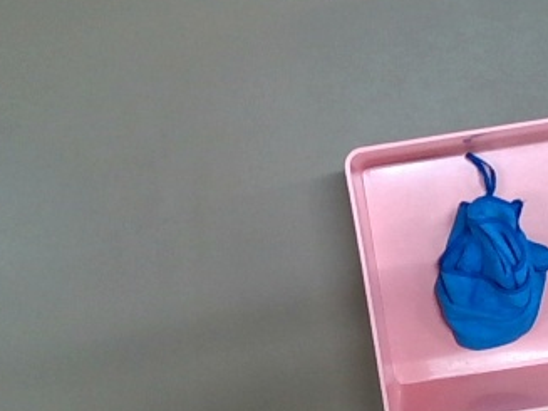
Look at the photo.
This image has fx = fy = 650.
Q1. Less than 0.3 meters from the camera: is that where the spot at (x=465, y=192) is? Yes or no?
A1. no

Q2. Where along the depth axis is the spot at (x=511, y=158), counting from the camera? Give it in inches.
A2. 23.4

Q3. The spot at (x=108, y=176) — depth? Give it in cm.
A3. 65.3

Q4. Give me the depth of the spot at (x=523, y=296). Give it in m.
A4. 0.560

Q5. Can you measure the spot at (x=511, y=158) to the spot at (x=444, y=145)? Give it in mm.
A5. 73

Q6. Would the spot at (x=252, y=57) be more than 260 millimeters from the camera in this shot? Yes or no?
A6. yes

